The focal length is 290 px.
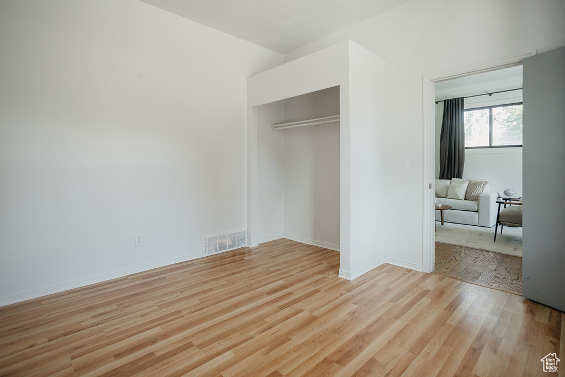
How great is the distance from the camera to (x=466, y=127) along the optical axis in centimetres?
681

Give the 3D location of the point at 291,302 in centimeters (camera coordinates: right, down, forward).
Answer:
(7, 95, 239)

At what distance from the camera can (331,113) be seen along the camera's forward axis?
3992 millimetres

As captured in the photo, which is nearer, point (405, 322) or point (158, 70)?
point (405, 322)

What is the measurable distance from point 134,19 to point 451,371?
13.0 ft

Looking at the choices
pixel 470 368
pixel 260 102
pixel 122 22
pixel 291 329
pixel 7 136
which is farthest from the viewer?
pixel 260 102

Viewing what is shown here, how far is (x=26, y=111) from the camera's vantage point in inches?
95.8

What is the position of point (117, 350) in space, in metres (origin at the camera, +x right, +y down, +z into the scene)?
(-1.02, 1.00, 1.76)

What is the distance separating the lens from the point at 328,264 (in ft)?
11.0

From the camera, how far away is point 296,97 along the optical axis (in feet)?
14.4

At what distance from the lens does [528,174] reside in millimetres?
2312

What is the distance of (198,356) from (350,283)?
1.59 meters

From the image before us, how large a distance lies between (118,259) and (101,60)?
200cm

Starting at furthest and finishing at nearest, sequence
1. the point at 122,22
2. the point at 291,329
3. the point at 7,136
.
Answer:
the point at 122,22 → the point at 7,136 → the point at 291,329

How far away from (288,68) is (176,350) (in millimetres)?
3090

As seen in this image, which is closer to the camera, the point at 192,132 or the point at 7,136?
the point at 7,136

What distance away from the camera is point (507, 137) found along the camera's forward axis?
6.21 metres

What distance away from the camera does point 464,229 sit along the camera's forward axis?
5215 mm

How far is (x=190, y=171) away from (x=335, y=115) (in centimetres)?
203

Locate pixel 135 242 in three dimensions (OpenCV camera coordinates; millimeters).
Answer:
(-1581, 576, 3068)

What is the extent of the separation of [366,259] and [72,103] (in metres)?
3.30

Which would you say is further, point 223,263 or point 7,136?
point 223,263

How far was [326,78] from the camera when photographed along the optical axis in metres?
3.04
